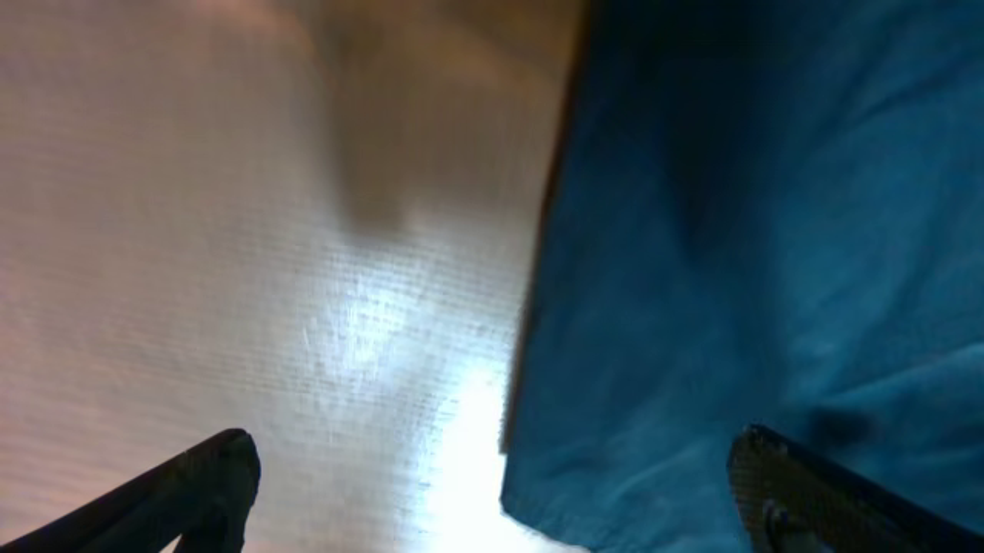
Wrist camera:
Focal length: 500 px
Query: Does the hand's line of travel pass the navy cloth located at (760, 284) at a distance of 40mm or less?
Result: No.
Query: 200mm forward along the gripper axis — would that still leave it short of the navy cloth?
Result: No.
